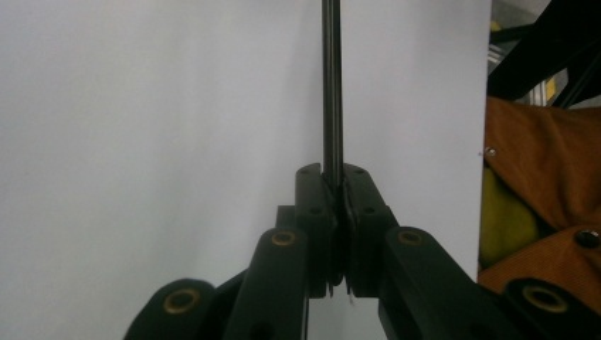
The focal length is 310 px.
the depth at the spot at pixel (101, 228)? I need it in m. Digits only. 0.132
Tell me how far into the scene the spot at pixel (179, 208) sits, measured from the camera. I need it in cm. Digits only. 14.3
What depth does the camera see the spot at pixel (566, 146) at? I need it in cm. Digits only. 28.2
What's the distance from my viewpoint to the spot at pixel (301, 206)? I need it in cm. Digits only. 8.1
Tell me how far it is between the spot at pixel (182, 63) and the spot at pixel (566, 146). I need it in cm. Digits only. 33.5
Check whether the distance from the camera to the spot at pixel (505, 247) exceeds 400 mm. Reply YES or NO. NO
